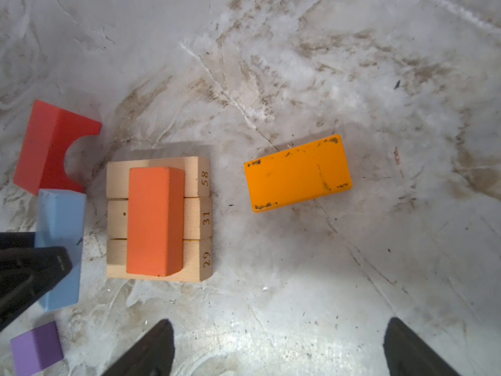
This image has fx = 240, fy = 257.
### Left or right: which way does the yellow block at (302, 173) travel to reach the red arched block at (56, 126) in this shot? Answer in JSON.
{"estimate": "left"}

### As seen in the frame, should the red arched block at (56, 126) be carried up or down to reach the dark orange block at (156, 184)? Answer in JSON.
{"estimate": "down"}

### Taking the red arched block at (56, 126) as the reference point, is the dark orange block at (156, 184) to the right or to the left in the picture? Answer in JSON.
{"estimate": "right"}

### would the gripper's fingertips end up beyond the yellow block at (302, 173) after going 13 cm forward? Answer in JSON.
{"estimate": true}

